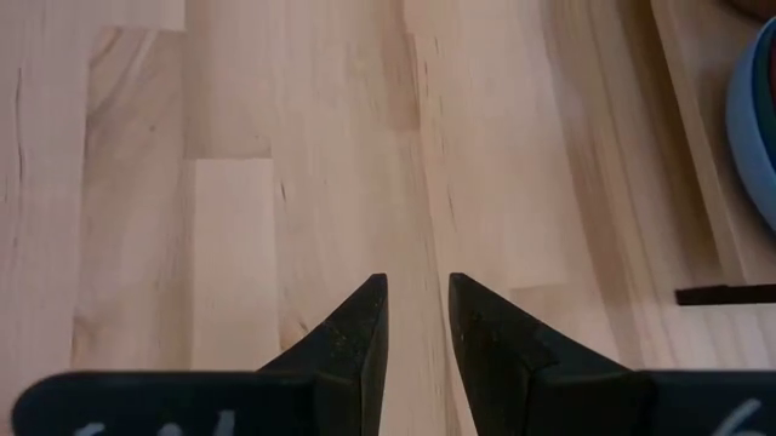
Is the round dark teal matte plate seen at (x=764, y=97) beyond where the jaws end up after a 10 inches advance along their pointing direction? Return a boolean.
False

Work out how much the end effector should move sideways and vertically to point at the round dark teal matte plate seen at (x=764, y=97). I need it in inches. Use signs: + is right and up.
8, 2

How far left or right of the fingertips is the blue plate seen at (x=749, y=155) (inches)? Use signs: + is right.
8

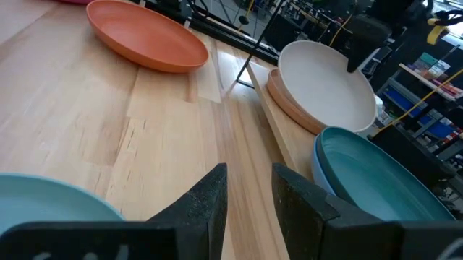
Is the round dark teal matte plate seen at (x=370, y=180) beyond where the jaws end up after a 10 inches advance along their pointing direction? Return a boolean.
False

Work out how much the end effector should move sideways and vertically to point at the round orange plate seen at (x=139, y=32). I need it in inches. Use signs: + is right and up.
-7, 3

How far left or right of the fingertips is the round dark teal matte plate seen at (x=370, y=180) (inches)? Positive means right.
7

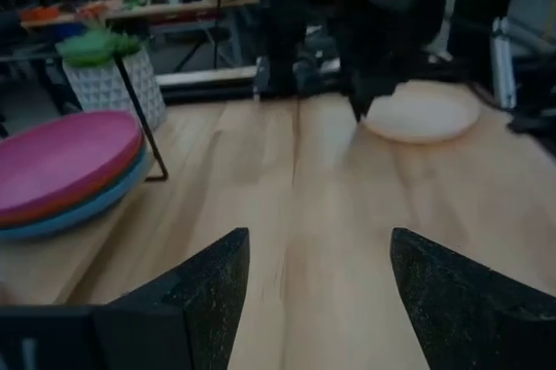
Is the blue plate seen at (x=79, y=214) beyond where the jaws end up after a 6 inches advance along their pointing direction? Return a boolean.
True

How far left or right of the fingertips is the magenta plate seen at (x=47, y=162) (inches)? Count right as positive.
-12

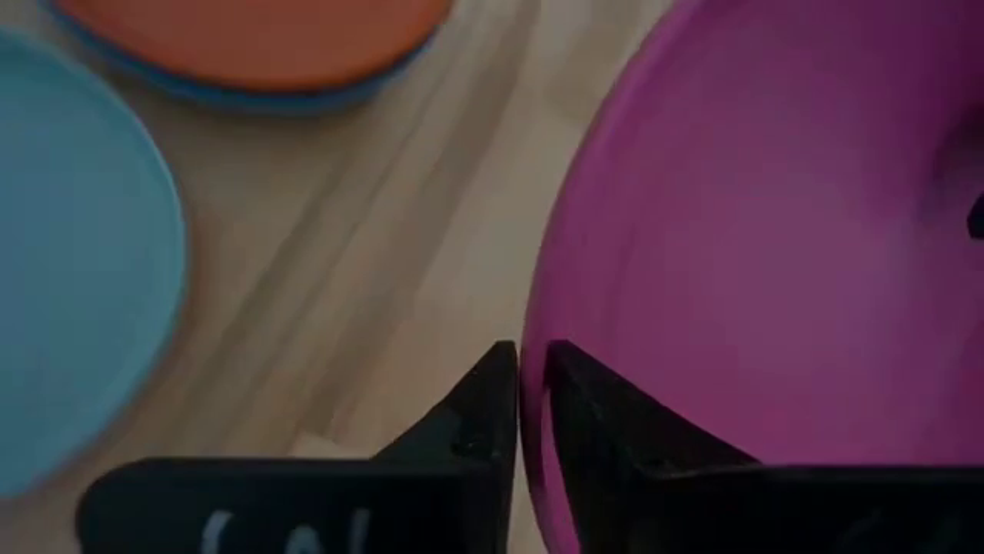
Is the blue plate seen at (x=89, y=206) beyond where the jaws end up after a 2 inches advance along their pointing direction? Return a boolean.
True

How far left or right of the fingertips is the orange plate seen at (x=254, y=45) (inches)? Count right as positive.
-5

